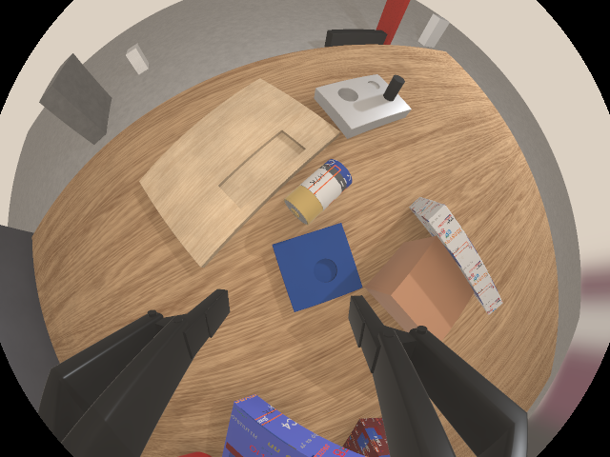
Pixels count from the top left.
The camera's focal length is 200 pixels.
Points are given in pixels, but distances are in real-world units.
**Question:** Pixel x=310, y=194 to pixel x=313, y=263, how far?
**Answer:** 64 millimetres

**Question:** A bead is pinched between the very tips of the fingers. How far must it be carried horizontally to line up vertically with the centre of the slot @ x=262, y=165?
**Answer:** 125 millimetres

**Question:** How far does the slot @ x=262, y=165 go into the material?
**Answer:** 5 millimetres

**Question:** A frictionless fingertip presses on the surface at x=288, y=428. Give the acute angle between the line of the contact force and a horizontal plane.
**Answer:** 0°

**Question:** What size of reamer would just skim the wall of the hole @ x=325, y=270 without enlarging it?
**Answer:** 23 millimetres

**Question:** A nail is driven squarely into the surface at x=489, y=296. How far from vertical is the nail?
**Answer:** 32°

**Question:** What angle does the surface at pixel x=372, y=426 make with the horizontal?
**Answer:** 90°

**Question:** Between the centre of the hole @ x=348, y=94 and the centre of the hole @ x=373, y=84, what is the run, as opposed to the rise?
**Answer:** 51 millimetres

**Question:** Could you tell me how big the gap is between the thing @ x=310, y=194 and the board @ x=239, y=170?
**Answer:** 16 millimetres

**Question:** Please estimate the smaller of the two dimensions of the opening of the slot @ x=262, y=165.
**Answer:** 37 millimetres

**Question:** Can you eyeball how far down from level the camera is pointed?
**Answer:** 80°

